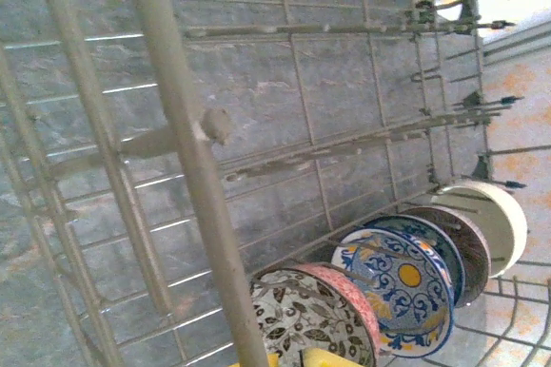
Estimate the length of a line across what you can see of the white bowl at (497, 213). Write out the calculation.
Physical size ~ 10.5 cm
Edge pixels: (458, 181), (518, 257)
Size in the image = sqrt((518 - 458)**2 + (257 - 181)**2) = 97 px
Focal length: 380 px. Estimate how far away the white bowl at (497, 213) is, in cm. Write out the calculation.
Depth = focal length * physical size / size in the image = 380 * 10.5 / 97 = 41.1 cm
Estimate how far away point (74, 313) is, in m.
0.26
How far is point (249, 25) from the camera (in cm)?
33.9
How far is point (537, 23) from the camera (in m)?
0.59
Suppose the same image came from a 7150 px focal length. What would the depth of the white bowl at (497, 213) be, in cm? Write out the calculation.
Depth = focal length * physical size / size in the image = 7150 * 10.5 / 97 = 774.0 cm
